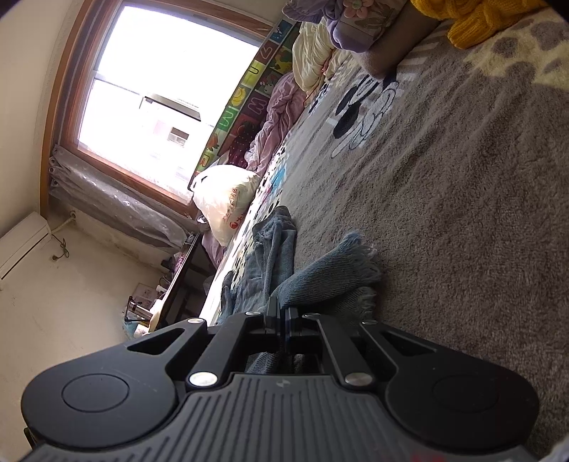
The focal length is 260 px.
Which one's further back, the point at column 274, row 255 or the point at column 201, row 57?
A. the point at column 201, row 57
B. the point at column 274, row 255
A
Which one is closer up, the point at column 248, row 25 or the point at column 155, row 91?
A. the point at column 248, row 25
B. the point at column 155, row 91
A
The point at column 179, row 145 or the point at column 249, row 45: which one is nearer the camera?
A. the point at column 249, row 45
B. the point at column 179, row 145
A
What's the distance from my viewpoint to the point at column 120, row 266?
A. 2.14 m
B. 3.61 m
A
how far the point at column 248, row 25 from the point at column 249, row 45
A. 0.16 m
B. 0.31 m
C. 0.22 m
A
